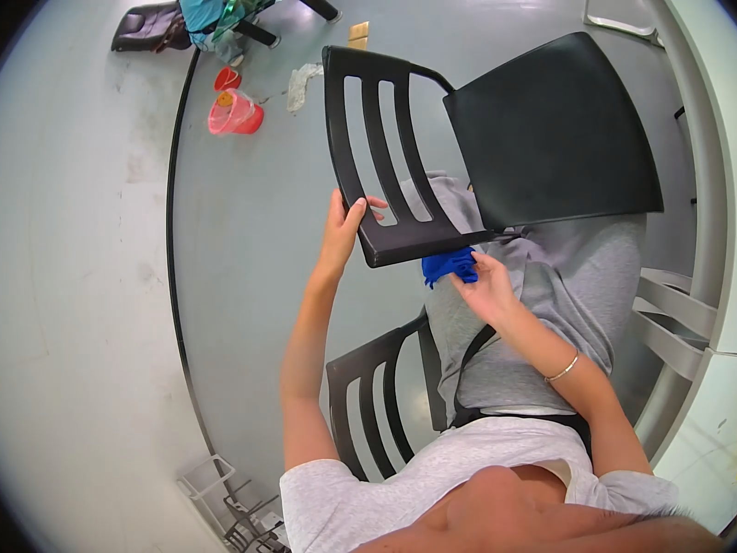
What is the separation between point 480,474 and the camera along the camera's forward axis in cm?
20.6

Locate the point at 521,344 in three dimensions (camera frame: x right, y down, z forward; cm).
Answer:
(21.1, 9.5, 34.5)

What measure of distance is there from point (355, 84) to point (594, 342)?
59.9 cm

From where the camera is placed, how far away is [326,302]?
39.2cm

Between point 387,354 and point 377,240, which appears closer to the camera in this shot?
point 377,240

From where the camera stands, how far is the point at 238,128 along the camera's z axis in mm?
1387

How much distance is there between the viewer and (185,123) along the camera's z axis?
1736 mm

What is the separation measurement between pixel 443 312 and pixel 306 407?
29.8cm

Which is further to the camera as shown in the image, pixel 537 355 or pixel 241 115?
pixel 241 115

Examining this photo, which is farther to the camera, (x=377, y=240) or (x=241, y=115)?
(x=241, y=115)

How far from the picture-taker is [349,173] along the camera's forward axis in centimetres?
40.3

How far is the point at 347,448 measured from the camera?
44.8cm

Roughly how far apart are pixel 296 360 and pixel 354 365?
0.10 m

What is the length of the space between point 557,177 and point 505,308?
12.18 inches

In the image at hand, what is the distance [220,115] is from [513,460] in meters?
1.78

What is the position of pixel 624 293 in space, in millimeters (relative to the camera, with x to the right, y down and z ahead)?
(454, 29, 349)

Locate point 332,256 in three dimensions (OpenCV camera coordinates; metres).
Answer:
(-0.048, -0.027, 0.372)

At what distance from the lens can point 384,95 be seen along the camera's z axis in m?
0.43

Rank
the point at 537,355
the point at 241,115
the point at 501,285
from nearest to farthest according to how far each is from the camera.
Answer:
1. the point at 537,355
2. the point at 501,285
3. the point at 241,115

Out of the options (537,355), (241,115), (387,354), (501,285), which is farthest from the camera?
(241,115)

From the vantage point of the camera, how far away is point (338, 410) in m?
0.43

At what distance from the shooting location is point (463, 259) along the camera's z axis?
418 millimetres

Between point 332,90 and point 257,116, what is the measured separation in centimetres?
124.7
